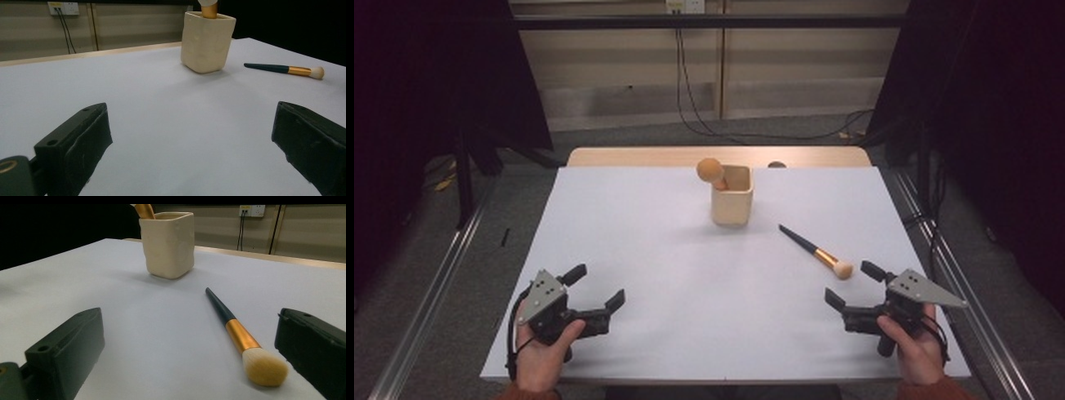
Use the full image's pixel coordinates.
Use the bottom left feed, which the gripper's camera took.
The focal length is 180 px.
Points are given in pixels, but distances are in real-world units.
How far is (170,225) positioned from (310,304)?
0.236 metres

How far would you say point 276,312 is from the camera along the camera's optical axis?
238 mm

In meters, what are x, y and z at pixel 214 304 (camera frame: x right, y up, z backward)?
(0.060, -0.005, -0.255)

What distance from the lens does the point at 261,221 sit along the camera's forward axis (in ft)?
4.213

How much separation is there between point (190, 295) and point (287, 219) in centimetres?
130.6

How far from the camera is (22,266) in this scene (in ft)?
1.594

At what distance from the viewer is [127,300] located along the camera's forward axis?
0.962ft

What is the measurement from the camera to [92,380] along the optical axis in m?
0.174

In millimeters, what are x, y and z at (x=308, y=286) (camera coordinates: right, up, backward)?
(219, 24, -285)

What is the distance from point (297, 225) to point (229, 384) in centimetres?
142.7

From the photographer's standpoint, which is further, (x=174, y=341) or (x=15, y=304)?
(x=15, y=304)

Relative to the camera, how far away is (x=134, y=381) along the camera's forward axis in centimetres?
16.9

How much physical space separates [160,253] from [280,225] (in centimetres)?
128.7

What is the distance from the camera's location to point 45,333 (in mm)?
239

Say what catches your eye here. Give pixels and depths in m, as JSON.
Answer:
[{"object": "cream square cup", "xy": [167, 243], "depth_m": 0.299}]

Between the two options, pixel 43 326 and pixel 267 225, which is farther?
pixel 267 225

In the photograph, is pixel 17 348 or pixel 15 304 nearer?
pixel 17 348

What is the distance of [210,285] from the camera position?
1.029ft
